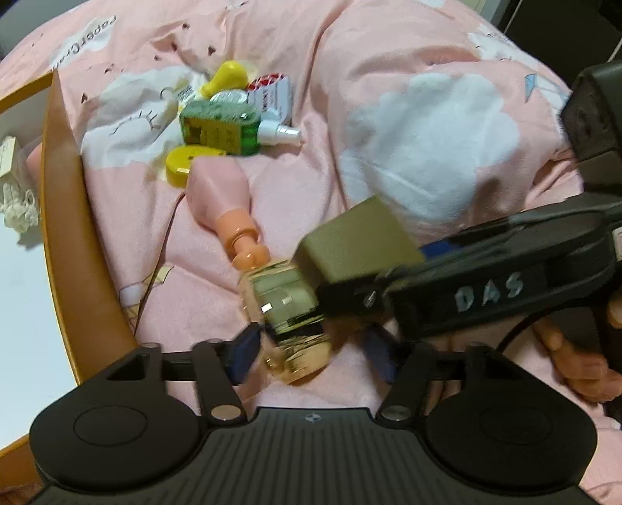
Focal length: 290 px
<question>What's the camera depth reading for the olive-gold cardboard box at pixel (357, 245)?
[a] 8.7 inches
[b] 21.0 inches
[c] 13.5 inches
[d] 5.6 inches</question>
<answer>[d]</answer>
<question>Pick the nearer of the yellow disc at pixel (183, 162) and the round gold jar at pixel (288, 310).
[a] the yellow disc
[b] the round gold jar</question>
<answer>[b]</answer>
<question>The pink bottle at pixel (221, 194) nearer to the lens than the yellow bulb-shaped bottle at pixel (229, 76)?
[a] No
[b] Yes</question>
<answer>[b]</answer>
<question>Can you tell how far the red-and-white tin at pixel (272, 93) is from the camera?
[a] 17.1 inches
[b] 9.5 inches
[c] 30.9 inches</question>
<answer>[b]</answer>
